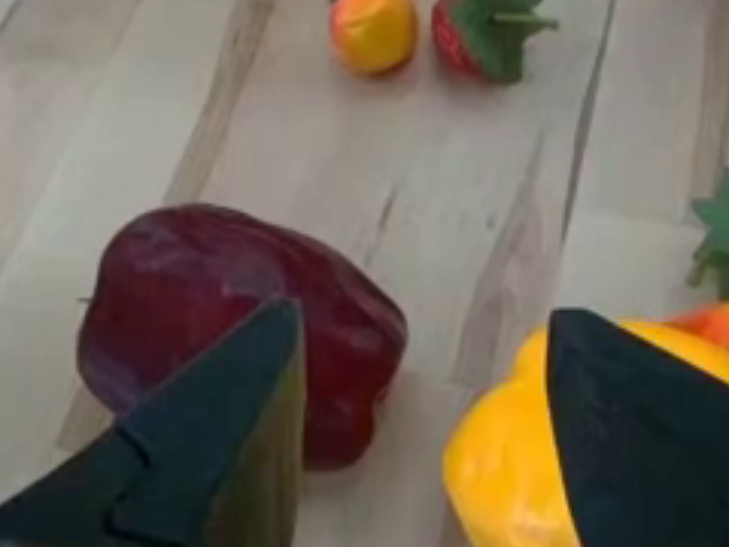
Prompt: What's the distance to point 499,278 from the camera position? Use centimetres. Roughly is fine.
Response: 30 centimetres

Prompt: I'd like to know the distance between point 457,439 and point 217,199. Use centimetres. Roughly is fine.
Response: 13 centimetres

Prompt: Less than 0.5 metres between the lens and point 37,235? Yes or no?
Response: yes

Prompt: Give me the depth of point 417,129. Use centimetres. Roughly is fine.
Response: 32 centimetres

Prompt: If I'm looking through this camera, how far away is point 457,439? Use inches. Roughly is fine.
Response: 9 inches

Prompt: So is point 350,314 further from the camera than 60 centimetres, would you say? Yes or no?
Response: no

